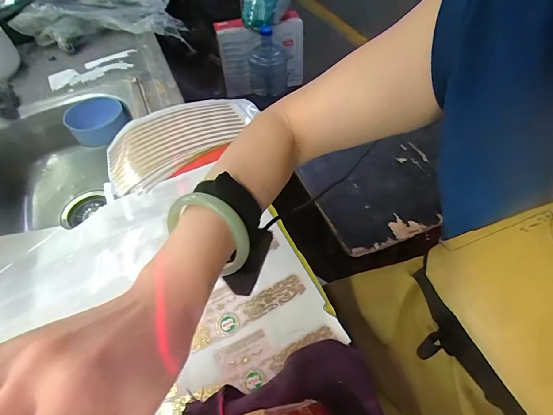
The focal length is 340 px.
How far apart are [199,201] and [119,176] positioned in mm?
333

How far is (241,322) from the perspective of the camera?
0.374 metres

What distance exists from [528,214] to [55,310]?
476 millimetres

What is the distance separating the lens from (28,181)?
2.239 ft

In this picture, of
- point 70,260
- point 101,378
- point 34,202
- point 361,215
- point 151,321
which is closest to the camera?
point 101,378

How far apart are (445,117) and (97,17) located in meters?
0.902

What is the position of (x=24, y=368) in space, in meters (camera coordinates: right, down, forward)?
(-0.111, 0.071, 0.150)

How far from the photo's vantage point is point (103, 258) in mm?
439

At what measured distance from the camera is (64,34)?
2.640 ft

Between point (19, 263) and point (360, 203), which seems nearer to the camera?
point (19, 263)

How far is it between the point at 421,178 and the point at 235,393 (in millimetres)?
928

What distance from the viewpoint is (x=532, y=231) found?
20.2 centimetres

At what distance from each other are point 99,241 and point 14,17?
735 mm

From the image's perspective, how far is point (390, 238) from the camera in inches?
35.41

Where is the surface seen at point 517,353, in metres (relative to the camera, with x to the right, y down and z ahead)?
(0.150, 0.091, 0.211)

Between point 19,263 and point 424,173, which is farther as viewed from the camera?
point 424,173

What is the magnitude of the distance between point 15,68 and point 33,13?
144 mm

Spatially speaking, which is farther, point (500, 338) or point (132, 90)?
point (132, 90)

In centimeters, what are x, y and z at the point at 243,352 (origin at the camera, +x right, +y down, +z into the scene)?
(-3.4, 15.1, 35.5)

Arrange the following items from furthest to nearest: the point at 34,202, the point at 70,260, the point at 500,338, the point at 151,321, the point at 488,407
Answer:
the point at 34,202 > the point at 70,260 > the point at 488,407 > the point at 500,338 > the point at 151,321

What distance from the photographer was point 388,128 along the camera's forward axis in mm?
296

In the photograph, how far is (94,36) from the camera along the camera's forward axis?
850 millimetres

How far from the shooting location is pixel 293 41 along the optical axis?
186.1 centimetres
